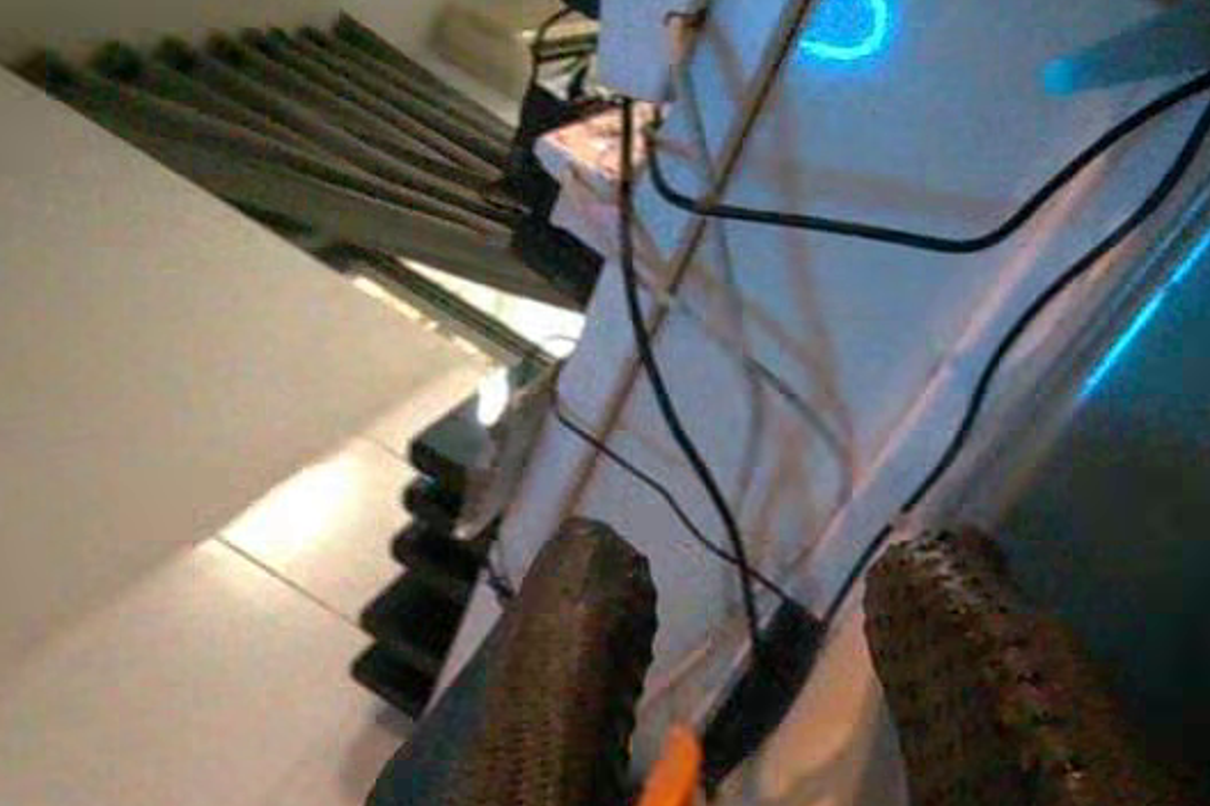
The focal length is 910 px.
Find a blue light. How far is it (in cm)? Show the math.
Position in the image: (851, 21)
Edges: (819, 6), (886, 36)
Span in pixels = √((886 - 819)² + (36 - 6)²) = 73 px
True span ≈ 3.7 cm
Depth = focal length · true span / span in pixels = 910 · 3.7 / 73 = 46.1 cm
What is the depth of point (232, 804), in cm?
89.1
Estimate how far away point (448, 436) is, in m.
0.765
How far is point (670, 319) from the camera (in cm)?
56.1
